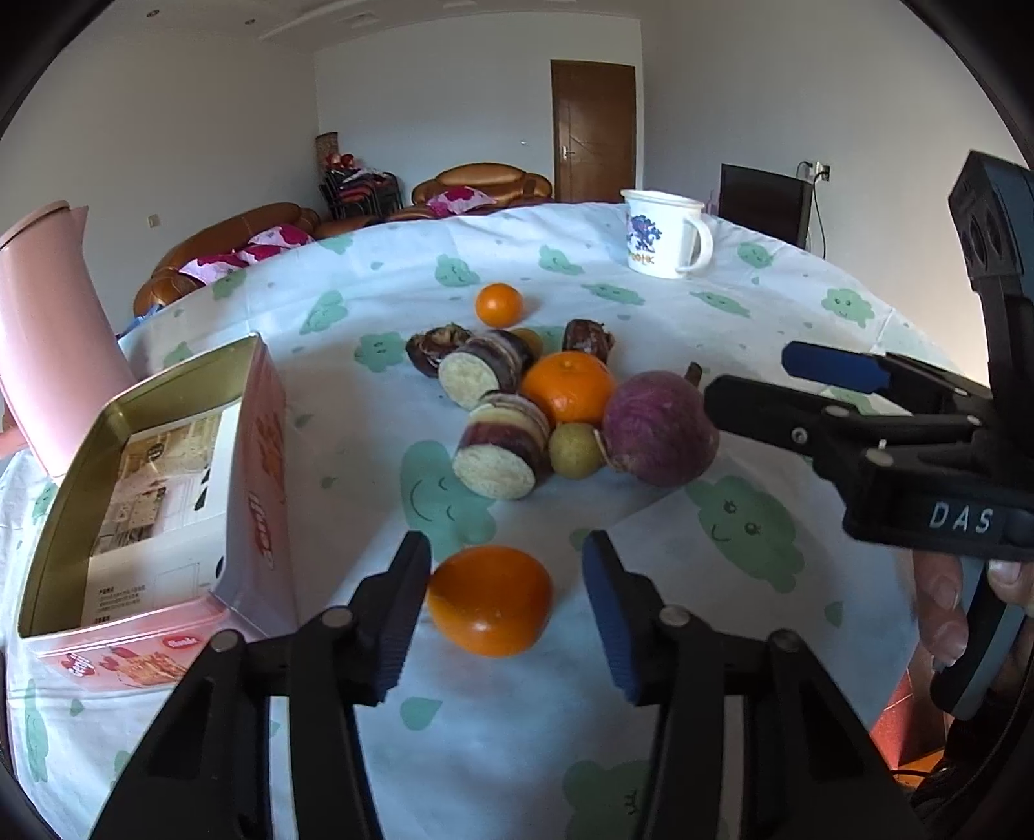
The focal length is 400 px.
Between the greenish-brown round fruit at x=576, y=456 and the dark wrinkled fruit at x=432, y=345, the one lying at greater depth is the dark wrinkled fruit.
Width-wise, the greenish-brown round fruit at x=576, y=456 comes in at 2.1 centimetres.
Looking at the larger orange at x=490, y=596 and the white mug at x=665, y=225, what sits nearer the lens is the larger orange.
